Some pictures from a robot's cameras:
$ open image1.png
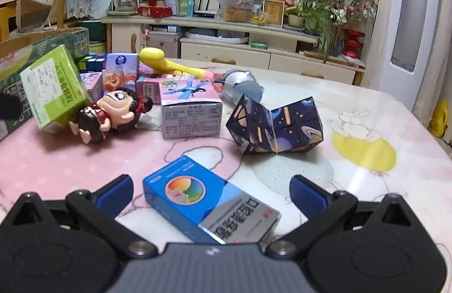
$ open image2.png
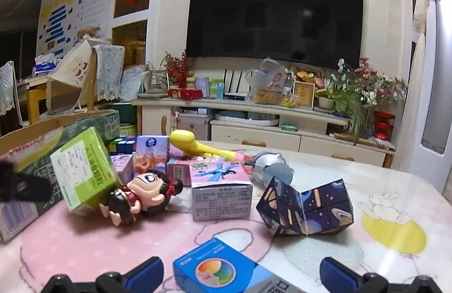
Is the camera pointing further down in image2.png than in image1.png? no
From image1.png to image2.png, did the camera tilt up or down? up
